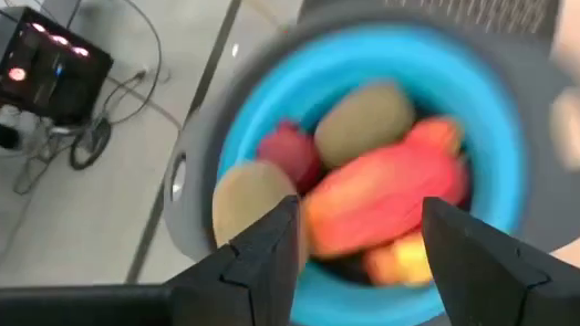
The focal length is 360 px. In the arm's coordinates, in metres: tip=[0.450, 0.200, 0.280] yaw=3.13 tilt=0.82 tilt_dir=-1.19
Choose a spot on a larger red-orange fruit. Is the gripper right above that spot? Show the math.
Larger red-orange fruit: at (384, 193)
Spot straight below the gripper: (416, 246)
Error right in the picture ≈ -0.011 m
Error up in the picture ≈ 0.027 m
Picture right, in the arm's axes = (cos(yaw), sin(yaw)) = (cos(3.13), sin(3.13)) = (-1.000, 0.012)
Picture up, in the arm's axes = (-sin(yaw), cos(yaw)) = (-0.012, -1.000)
Move = error right × picture right + error up × picture up = -0.011 × (-1.000, 0.012) + 0.027 × (-0.012, -1.000) = (0.011, -0.027) m
Target = tip + move = (0.450, 0.200) + (0.011, -0.027) = (0.461, 0.173) m
Distance to move = √(0.011² + (-0.027)²) = 0.029 m
Lined up (within 0.02 m)? 0.029 ≥ 0.02, so no
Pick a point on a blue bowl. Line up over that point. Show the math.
Blue bowl: at (522, 155)
Spot straight below the gripper: (416, 246)
Error right in the picture ≈ 0.058 m
Error up in the picture ≈ 0.035 m
Picture right, in the arm's axes = (cos(yaw), sin(yaw)) = (cos(3.13), sin(3.13)) = (-1.000, 0.012)
Picture up, in the arm's axes = (-sin(yaw), cos(yaw)) = (-0.012, -1.000)
Move = error right × picture right + error up × picture up = 0.058 × (-1.000, 0.012) + 0.035 × (-0.012, -1.000) = (-0.058, -0.034) m
Target = tip + move = (0.450, 0.200) + (-0.058, -0.034) = (0.392, 0.166) m
Distance to move = √((-0.058)² + (-0.034)²) = 0.067 m
Lined up before the move (within 0.02 m)? 0.067 ≥ 0.02, so no
